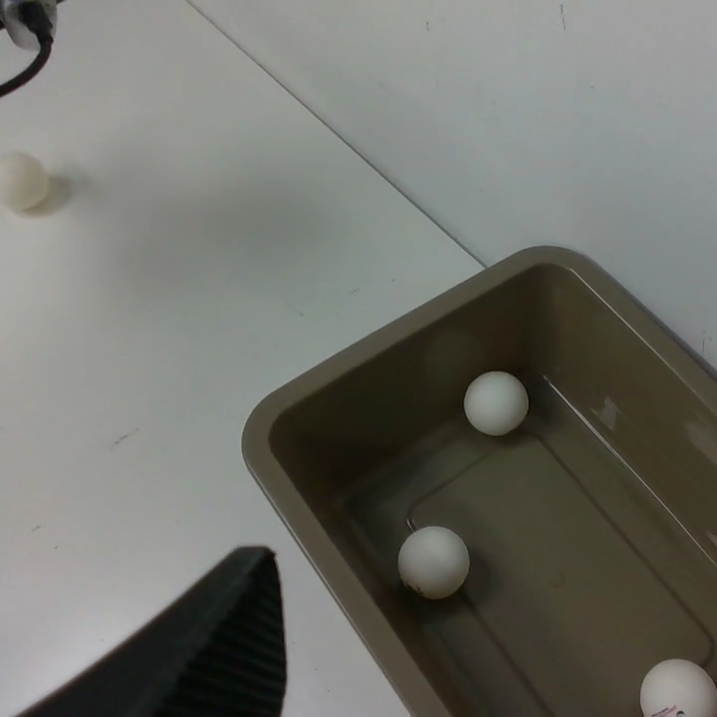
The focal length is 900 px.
1. Estimate the distance from the camera to the plain ball at x=494, y=404. Answer in mm. Format: JSON
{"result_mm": 551}
2. Would you mind estimating how wide the plain ball at x=494, y=404 is (mm)? Format: JSON
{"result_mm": 40}
